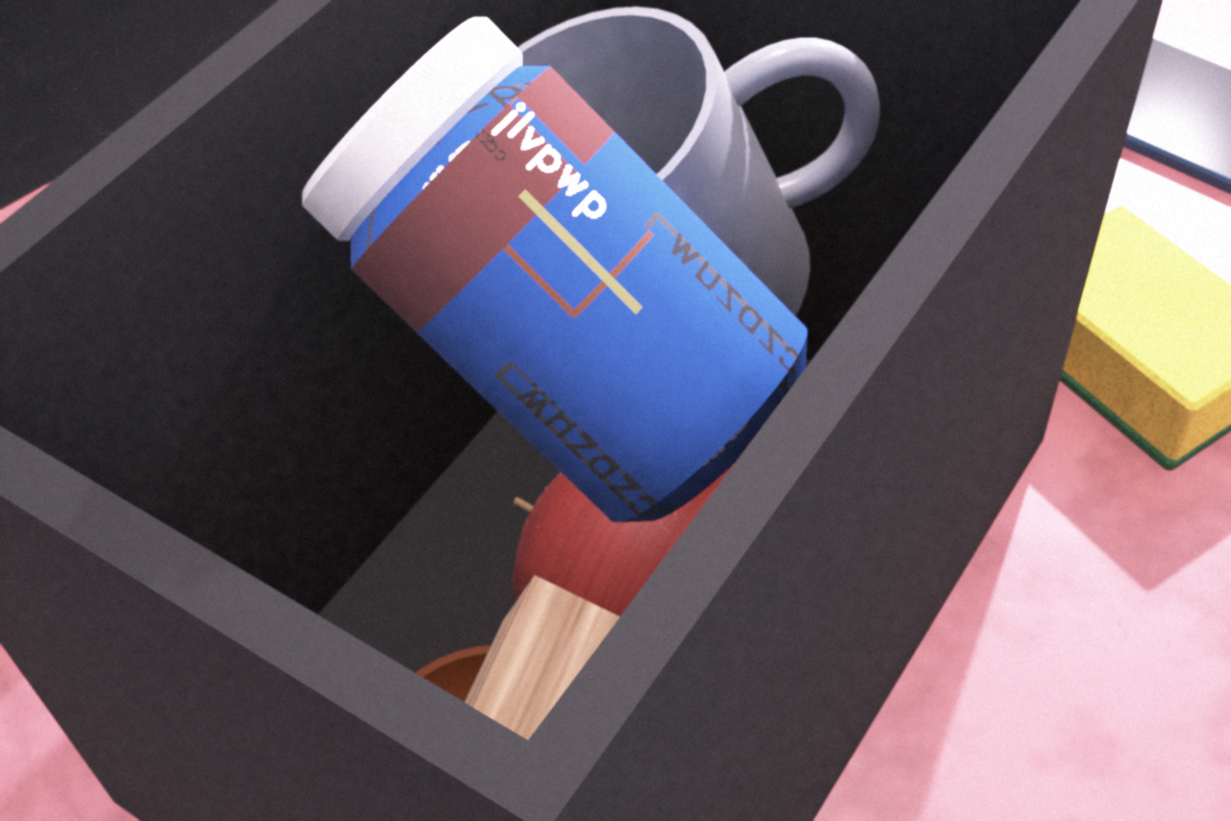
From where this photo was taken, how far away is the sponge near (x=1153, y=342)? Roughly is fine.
Estimated at 56 centimetres.
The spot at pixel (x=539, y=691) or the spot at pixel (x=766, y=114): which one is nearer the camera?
The spot at pixel (x=539, y=691) is nearer the lens.
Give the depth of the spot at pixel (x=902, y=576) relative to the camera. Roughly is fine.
About 45 centimetres.
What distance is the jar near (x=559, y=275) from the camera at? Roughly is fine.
Roughly 33 centimetres from the viewpoint.
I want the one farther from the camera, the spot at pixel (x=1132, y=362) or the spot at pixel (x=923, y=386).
I'd go with the spot at pixel (x=1132, y=362).
